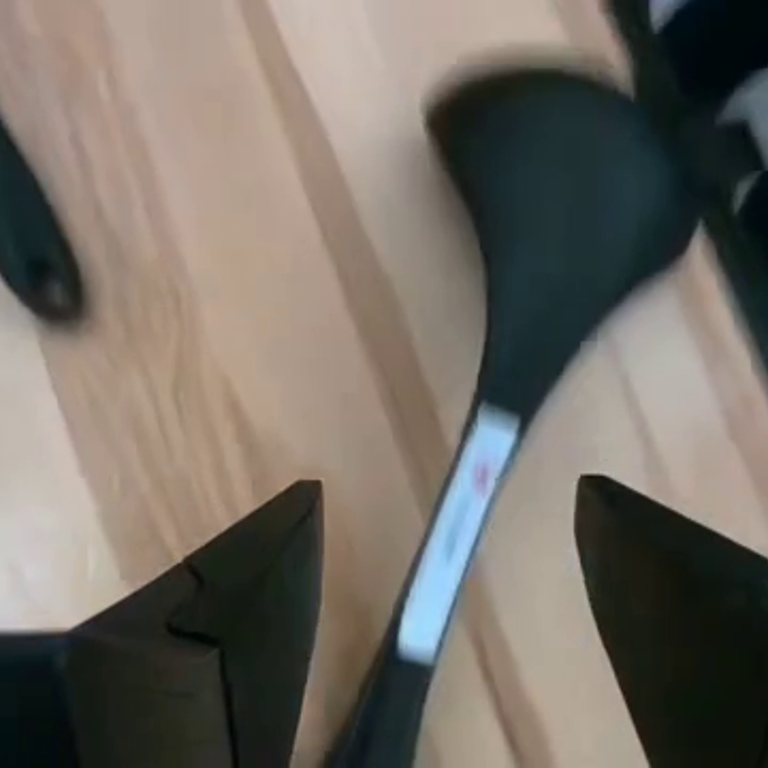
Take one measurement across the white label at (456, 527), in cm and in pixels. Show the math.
Physical size ≈ 7.4 cm
Edge pixels: (407, 660), (501, 410)
Apparent size = √((501 − 407)² + (660 − 410)²) = 267 px
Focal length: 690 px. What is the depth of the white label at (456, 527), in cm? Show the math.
Distance from the camera = focal length × physical size ÷ apparent size = 690 × 7.4 ÷ 267 = 19.1 cm
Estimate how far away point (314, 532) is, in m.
0.093
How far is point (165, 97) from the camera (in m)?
0.225
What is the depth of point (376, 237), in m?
0.234
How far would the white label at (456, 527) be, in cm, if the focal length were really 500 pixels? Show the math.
Distance from the camera = focal length × physical size ÷ apparent size = 500 × 7.4 ÷ 267 = 13.9 cm
